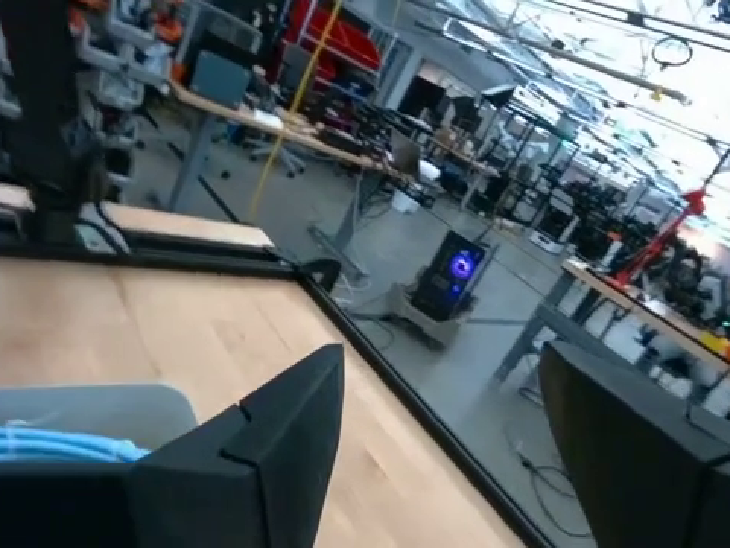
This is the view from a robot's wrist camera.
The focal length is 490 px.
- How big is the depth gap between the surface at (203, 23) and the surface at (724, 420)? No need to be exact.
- 2.1 metres
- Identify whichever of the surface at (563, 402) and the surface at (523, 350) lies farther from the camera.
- The surface at (523, 350)
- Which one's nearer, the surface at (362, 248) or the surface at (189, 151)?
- The surface at (189, 151)
